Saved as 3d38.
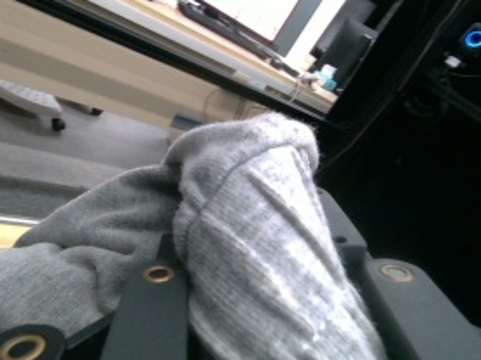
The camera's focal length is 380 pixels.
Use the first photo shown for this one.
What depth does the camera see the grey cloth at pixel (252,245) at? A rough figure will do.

It's about 7 centimeters away.

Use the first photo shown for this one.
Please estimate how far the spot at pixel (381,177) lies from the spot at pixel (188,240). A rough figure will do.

Roughly 171 centimeters in a straight line.

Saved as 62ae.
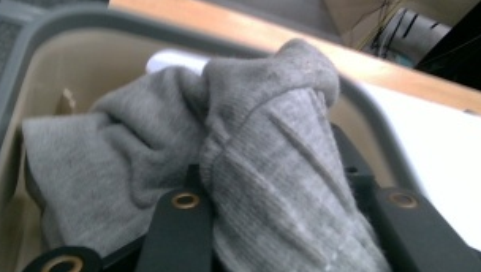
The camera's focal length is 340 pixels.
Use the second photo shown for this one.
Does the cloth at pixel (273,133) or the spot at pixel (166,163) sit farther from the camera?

Farther: the spot at pixel (166,163)

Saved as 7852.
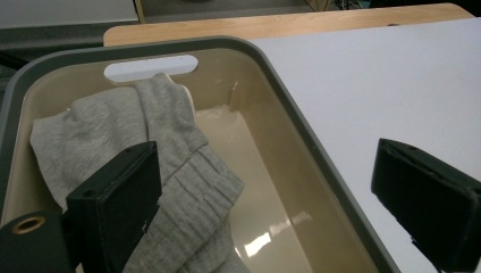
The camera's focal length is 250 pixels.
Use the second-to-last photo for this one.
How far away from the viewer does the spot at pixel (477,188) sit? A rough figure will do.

It's roughly 38 centimeters from the lens.

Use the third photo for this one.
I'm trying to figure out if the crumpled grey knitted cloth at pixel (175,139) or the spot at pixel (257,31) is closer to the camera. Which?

The closer one is the crumpled grey knitted cloth at pixel (175,139).

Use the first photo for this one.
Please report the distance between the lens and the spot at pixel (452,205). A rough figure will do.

The depth is 142 centimeters.

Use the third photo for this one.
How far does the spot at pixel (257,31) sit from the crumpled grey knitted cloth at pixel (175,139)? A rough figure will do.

They're about 34 centimeters apart.

